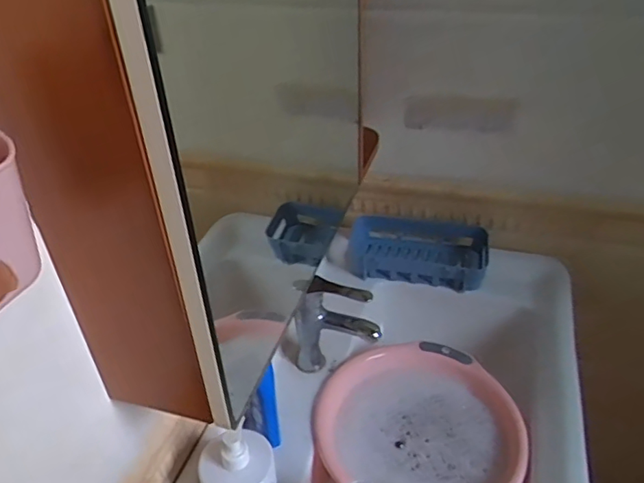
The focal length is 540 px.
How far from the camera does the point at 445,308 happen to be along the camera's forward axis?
43.44 inches

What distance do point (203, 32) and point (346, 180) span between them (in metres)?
0.446

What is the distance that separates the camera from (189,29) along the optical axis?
3.849 feet

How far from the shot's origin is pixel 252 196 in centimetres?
132.9

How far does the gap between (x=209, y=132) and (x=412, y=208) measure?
0.520 m

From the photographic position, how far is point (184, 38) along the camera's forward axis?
119.1cm

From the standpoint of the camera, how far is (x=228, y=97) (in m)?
1.224

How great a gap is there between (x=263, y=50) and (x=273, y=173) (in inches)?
10.97

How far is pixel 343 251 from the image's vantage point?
3.798 ft

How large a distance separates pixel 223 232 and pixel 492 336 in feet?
2.102

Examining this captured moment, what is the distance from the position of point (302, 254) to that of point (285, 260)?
4.3cm

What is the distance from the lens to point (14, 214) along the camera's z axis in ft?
0.987

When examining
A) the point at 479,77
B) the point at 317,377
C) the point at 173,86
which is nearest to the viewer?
the point at 317,377

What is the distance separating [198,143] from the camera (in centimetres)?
131.9

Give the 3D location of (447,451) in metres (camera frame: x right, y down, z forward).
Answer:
(0.183, 0.305, 0.778)

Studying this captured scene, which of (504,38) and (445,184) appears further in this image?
(445,184)

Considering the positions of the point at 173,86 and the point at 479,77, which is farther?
the point at 173,86

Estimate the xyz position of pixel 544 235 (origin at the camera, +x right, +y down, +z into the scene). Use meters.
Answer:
(0.573, -0.015, 1.371)

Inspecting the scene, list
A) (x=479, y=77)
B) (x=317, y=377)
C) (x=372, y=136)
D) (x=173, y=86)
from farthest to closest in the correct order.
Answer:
(x=173, y=86), (x=479, y=77), (x=372, y=136), (x=317, y=377)

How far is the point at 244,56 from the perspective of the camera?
114.9cm

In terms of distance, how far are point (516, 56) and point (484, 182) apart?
270mm

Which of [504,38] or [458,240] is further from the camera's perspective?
[458,240]

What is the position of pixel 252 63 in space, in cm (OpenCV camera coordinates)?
(-14.7, -38.0, 114.6)
